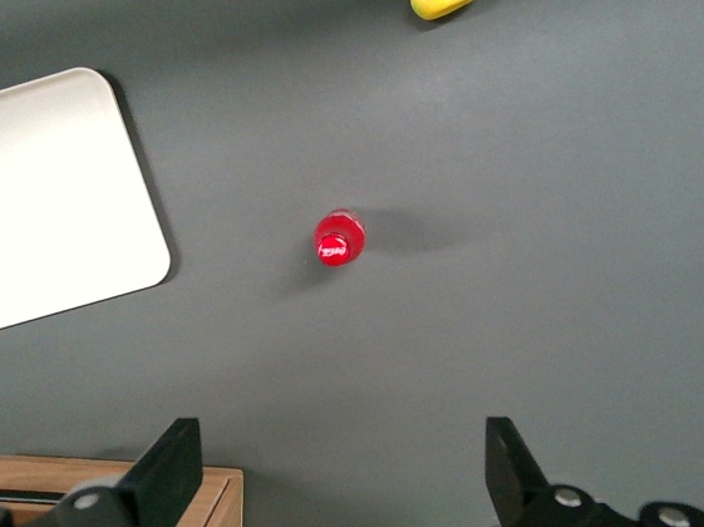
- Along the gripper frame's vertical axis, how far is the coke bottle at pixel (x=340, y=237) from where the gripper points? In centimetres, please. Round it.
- Up by 4 centimetres.
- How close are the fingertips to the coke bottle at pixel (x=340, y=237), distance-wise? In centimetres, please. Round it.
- 30 centimetres.
